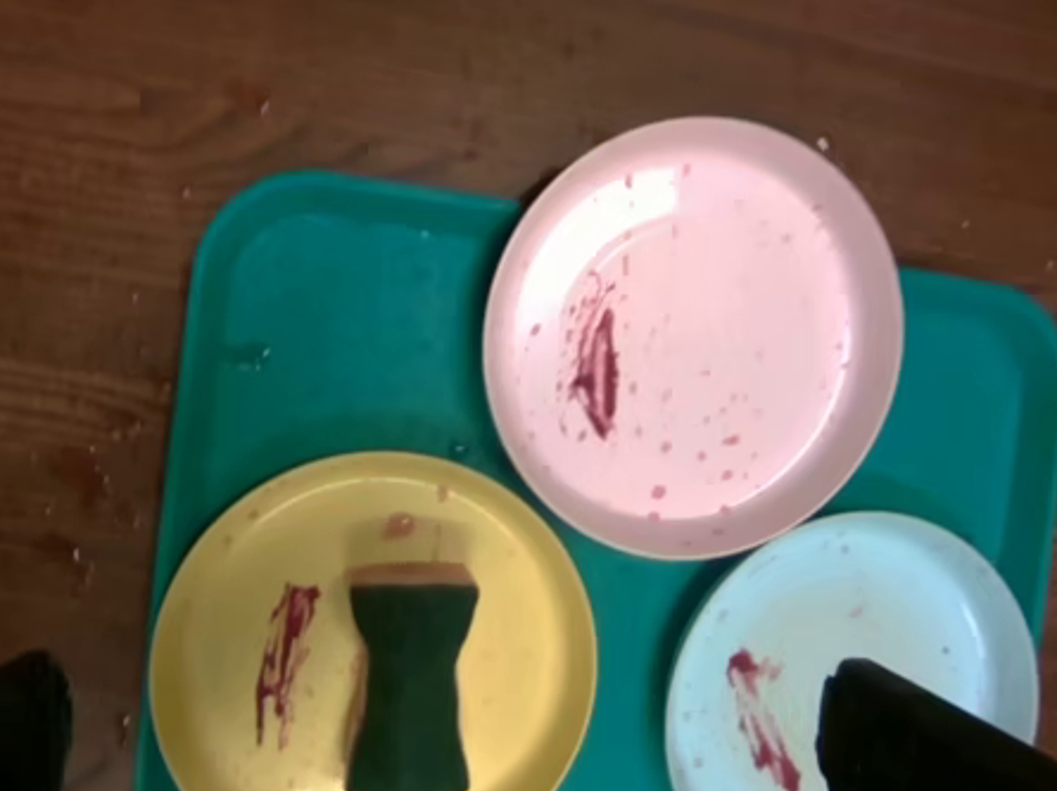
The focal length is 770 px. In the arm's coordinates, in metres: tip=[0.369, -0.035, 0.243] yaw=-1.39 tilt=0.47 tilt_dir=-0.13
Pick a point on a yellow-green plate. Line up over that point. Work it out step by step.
Yellow-green plate: at (319, 523)
Where the gripper would land: (359, 495)
Offset right in the image ≈ -0.017 m
Offset up in the image ≈ -0.012 m
Image right, in the arm's axes = (cos(yaw), sin(yaw)) = (cos(-1.39), sin(-1.39)) = (0.180, -0.984)
Image up, in the arm's axes = (-sin(yaw), cos(yaw)) = (0.984, 0.180)
Move = offset right × image right + offset up × image up = -0.017 × (0.180, -0.984) + (-0.012) × (0.984, 0.180) = (-0.015, 0.015) m
New position = tip + move = (0.369, -0.035) + (-0.015, 0.015) = (0.354, -0.020) m
Distance to move = √((-0.015)² + 0.015²) = 0.021 m
Already lined up (within 0.02 m)? 0.021 ≥ 0.02, so no
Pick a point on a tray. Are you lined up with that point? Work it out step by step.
Tray: at (331, 357)
Where the gripper would land: (359, 495)
Offset right in the image ≈ -0.013 m
Offset up in the image ≈ 0.059 m
Image right, in the arm's axes = (cos(yaw), sin(yaw)) = (cos(-1.39), sin(-1.39)) = (0.180, -0.984)
Image up, in the arm's axes = (-sin(yaw), cos(yaw)) = (0.984, 0.180)
Move = offset right × image right + offset up × image up = -0.013 × (0.180, -0.984) + 0.059 × (0.984, 0.180) = (0.056, 0.023) m
New position = tip + move = (0.369, -0.035) + (0.056, 0.023) = (0.425, -0.012) m
Distance to move = √(0.056² + 0.023²) = 0.061 m
Lined up (within 0.02 m)? 0.061 ≥ 0.02, so no
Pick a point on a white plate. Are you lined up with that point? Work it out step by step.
White plate: at (868, 585)
Where the gripper would land: (359, 495)
Offset right in the image ≈ 0.243 m
Offset up in the image ≈ -0.045 m
Image right, in the arm's axes = (cos(yaw), sin(yaw)) = (cos(-1.39), sin(-1.39)) = (0.180, -0.984)
Image up, in the arm's axes = (-sin(yaw), cos(yaw)) = (0.984, 0.180)
Move = offset right × image right + offset up × image up = 0.243 × (0.180, -0.984) + (-0.045) × (0.984, 0.180) = (-0.001, -0.247) m
New position = tip + move = (0.369, -0.035) + (-0.001, -0.247) = (0.368, -0.282) m
Distance to move = √((-0.001)² + (-0.247)²) = 0.247 m
Lined up (within 0.02 m)? 0.247 ≥ 0.02, so no
